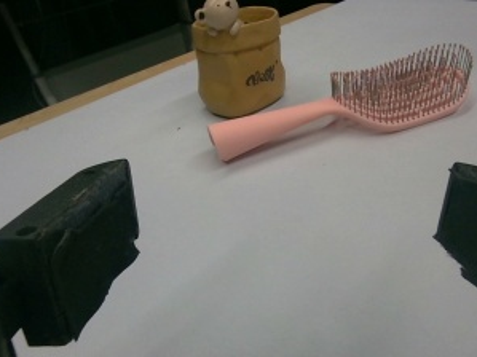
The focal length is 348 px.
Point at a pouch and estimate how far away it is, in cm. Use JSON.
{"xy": [241, 61], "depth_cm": 29.0}
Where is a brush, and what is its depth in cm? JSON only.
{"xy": [342, 104], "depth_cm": 27.5}
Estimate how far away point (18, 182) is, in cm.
28.0
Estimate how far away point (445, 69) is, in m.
0.298
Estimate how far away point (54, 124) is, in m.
0.362
